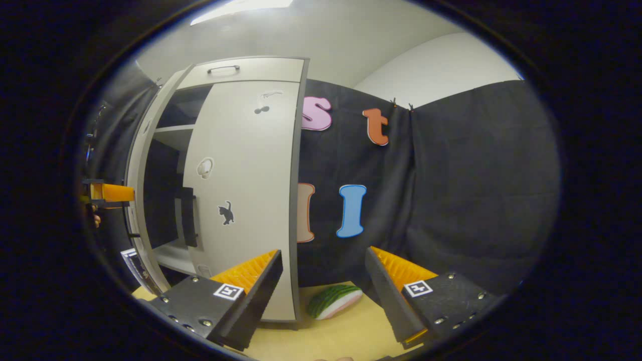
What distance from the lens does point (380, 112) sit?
87.2cm

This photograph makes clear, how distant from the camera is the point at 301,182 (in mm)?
771

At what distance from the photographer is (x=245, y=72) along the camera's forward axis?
327mm

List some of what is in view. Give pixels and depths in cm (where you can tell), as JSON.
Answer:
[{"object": "table", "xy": [325, 335]}, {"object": "cabinet", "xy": [250, 67]}, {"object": "watermelon-slice toy", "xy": [333, 301], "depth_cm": 52.3}]

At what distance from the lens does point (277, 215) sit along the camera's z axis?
33.6 centimetres

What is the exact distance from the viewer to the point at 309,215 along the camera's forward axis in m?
0.79

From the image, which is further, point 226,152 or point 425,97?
point 425,97

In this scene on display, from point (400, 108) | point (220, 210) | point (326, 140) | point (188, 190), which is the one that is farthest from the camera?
point (400, 108)

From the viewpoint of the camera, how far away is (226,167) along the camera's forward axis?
306mm

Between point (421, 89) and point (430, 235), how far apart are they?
113.2 cm

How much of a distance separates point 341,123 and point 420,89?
74.4 cm

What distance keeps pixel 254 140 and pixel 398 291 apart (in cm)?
37.6

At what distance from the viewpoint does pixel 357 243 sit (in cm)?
85.7

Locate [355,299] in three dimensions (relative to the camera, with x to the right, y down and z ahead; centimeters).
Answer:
(16.6, 63.5, 57.9)

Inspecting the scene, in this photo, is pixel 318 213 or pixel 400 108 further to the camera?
pixel 400 108

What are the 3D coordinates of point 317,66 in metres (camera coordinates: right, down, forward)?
(-0.047, -1.432, 1.292)

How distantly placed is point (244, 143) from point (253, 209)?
0.546 ft

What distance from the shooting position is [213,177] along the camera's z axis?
295 mm
